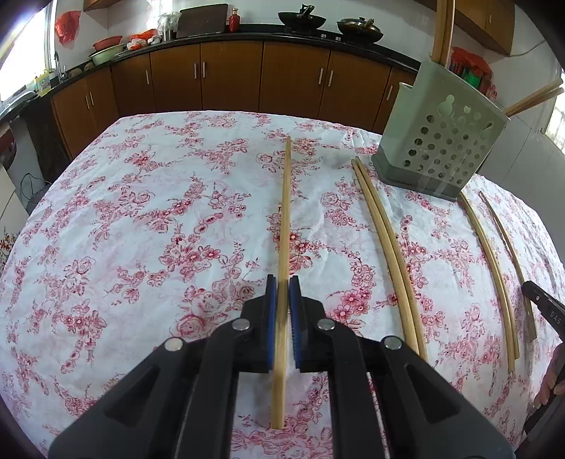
Operator: Any idea how far the long bamboo chopstick @ <285, 212> is from the pale green perforated utensil holder @ <441, 138>? In m, please. Round it.
Robot: 0.18 m
Operator: How do pixel <380, 149> and pixel <437, 233> compare, which is closer to the camera?
Robot: pixel <437, 233>
Operator: Camera-to-pale green perforated utensil holder @ <441, 138> range? In m, please. Round it.
Robot: 0.16 m
Operator: Depth ordering question: pixel <436, 295> in front of pixel <332, 106> relative to the camera? Yes or no?
Robot: yes
Operator: Which is at a greater distance from the camera, the long bamboo chopstick @ <285, 212> or pixel <329, 100>?
Robot: pixel <329, 100>
Operator: Do you think pixel <230, 67> or pixel <363, 341> is closer to the camera?
Robot: pixel <363, 341>
